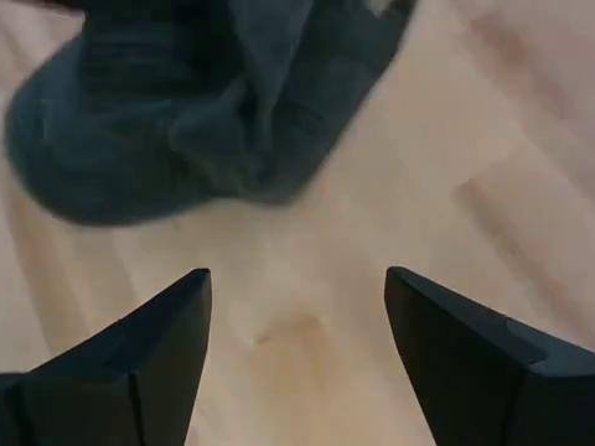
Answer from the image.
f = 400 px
Q: Is the point at x=346, y=141 nearer than 0.1m to the camera or not? True or false?
A: False.
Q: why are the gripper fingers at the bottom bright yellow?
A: They aren't yellow, the gripper fingers are black.
Q: Need depth of the spot at x=295, y=323 from the camera. Round it.
A: 0.21m.
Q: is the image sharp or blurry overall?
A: blurry, soft detail
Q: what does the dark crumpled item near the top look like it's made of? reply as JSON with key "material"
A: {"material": "fabric"}
Q: Check whether the distance from the camera to the point at x=539, y=128 exceeds 0.1m. True or false?
A: True.
